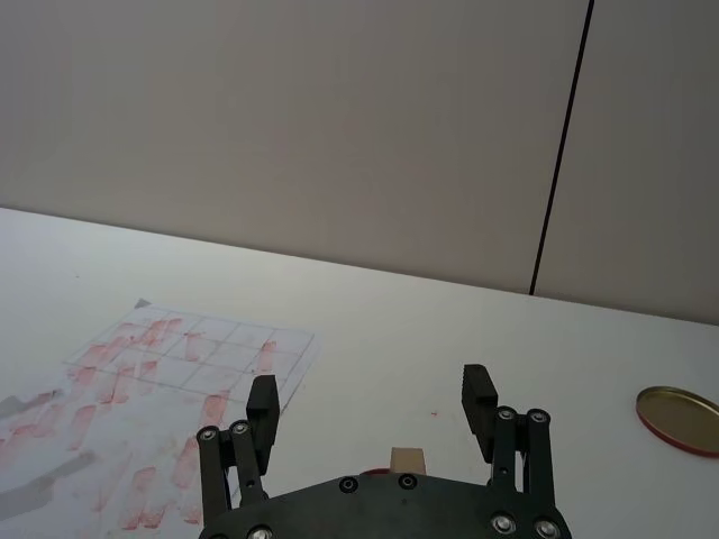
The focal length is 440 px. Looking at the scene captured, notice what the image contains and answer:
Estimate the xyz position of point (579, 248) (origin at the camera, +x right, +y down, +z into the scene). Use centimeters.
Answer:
(22.0, -2.1, 43.9)

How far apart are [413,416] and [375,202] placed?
244 millimetres

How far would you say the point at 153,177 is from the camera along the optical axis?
0.58 m

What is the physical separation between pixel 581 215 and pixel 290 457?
341mm

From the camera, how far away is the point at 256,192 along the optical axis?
53.6 cm

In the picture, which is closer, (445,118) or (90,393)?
(90,393)

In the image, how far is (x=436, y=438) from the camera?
0.31m

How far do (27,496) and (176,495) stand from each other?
87mm

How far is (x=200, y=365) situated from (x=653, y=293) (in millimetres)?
434

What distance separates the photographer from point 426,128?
436 mm

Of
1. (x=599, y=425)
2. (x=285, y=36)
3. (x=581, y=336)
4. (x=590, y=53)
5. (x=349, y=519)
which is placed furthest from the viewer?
(x=285, y=36)

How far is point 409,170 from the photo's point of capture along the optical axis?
1.513 feet

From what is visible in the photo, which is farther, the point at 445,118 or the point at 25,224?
the point at 25,224

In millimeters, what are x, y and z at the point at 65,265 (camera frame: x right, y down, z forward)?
(-347, -5, 520)

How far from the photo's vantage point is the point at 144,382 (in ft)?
1.15

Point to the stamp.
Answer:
(404, 458)

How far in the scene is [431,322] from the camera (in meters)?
0.43

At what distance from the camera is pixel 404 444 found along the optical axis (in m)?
0.31
